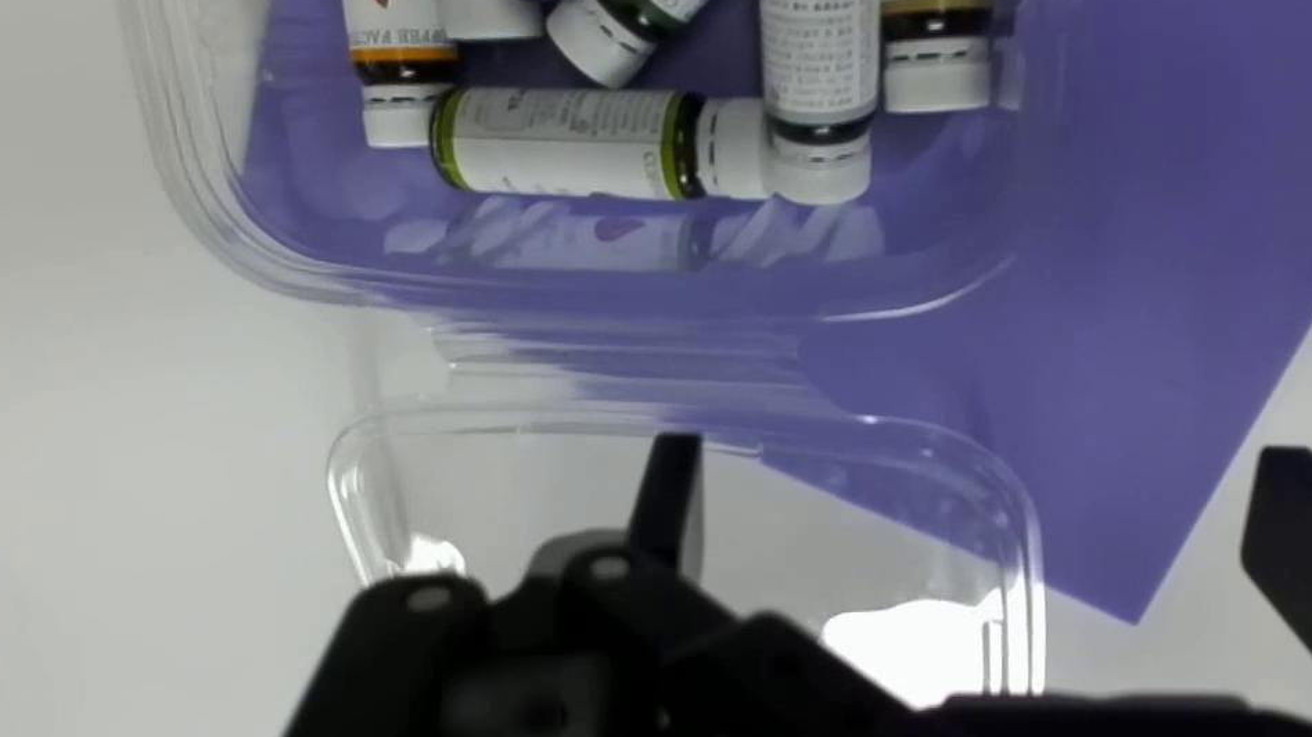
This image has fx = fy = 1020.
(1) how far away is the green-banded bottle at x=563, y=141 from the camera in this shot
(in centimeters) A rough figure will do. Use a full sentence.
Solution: The camera sees the green-banded bottle at x=563, y=141 at a depth of 23 centimeters.
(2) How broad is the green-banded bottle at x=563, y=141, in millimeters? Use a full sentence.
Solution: Side to side, the width of the green-banded bottle at x=563, y=141 is about 23 millimeters.
